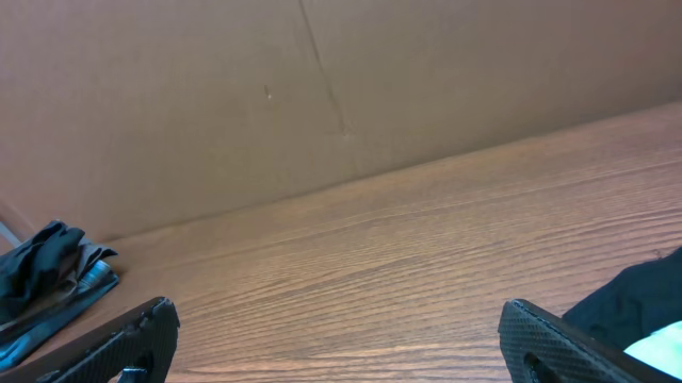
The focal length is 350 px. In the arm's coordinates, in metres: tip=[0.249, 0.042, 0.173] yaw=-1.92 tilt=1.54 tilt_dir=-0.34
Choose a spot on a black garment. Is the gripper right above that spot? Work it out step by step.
Black garment: at (629, 303)
Spot straight below the gripper: below the picture
Gap right in the picture ≈ 0.165 m
Gap up in the picture ≈ 0.122 m
Picture right, in the arm's axes = (cos(yaw), sin(yaw)) = (cos(-1.92), sin(-1.92)) = (-0.342, -0.940)
Picture up, in the arm's axes = (-sin(yaw), cos(yaw)) = (0.940, -0.342)
Move = gap right × picture right + gap up × picture up = 0.165 × (-0.342, -0.940) + 0.122 × (0.940, -0.342) = (0.058, -0.197) m
New position = tip + move = (0.249, 0.042) + (0.058, -0.197) = (0.307, -0.155) m
Distance to move = √(0.058² + (-0.197)²) = 0.205 m
Lined up (within 0.02 m)? 0.205 ≥ 0.02, so no
